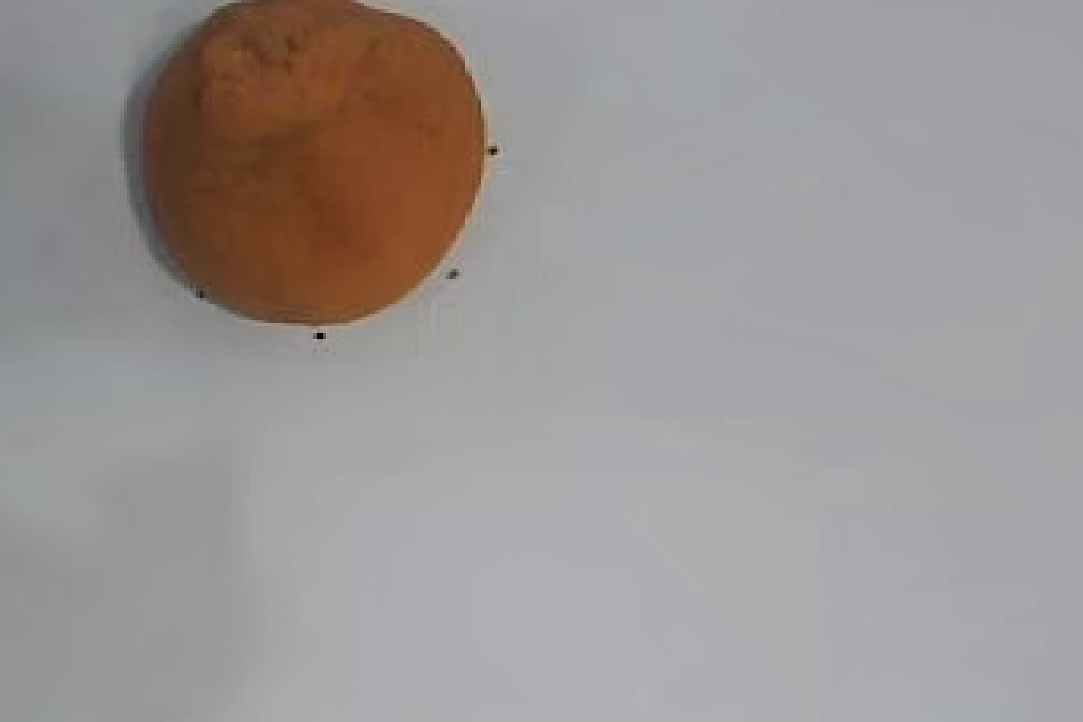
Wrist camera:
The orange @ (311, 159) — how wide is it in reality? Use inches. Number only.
3.5
